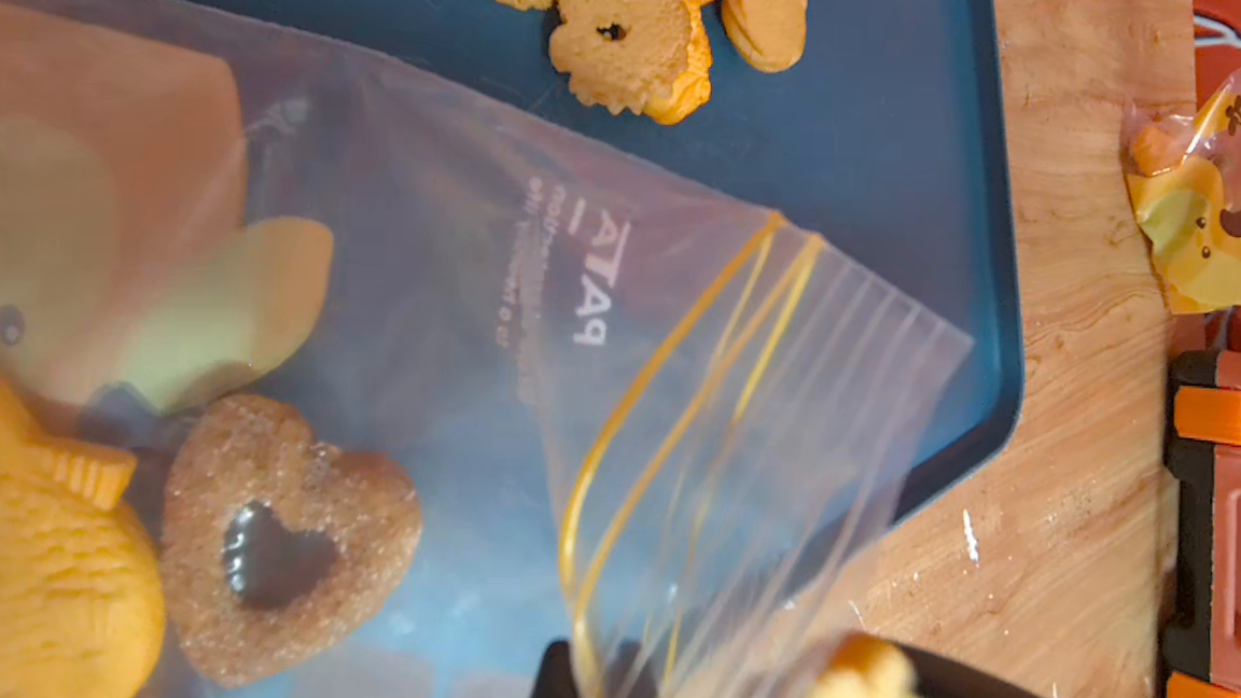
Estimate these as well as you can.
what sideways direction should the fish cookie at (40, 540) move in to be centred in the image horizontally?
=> right
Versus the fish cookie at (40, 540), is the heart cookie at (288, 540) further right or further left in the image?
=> right
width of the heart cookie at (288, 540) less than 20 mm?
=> No.
